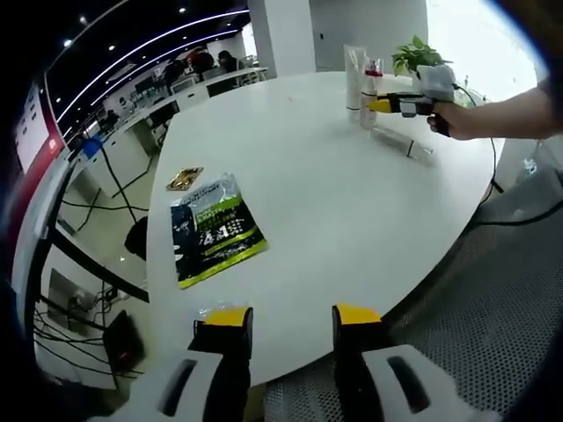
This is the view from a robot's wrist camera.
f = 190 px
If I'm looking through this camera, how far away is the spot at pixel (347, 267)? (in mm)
Roughly 172 mm.
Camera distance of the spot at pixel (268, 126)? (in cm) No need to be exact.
Roughly 39 cm.
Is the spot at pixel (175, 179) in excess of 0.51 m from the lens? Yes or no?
no
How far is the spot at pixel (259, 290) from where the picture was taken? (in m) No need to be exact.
0.17 m from the camera.
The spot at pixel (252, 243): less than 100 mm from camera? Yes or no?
no
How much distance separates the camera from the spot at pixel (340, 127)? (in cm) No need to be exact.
It's roughly 35 cm from the lens.
